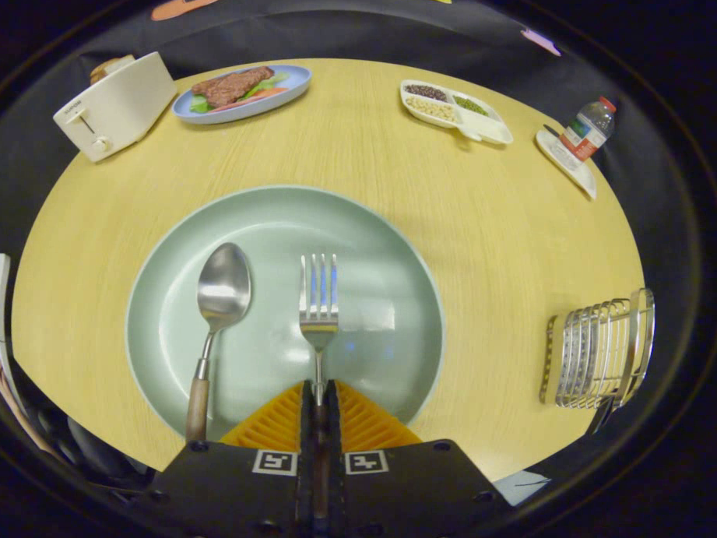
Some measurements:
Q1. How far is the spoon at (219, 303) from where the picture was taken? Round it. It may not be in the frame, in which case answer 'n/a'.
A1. about 0.14 metres

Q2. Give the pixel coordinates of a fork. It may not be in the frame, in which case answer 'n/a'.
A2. (319, 303)

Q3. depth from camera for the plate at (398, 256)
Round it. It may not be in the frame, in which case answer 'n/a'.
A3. about 0.16 metres

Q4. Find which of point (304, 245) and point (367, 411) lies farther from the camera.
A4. point (304, 245)

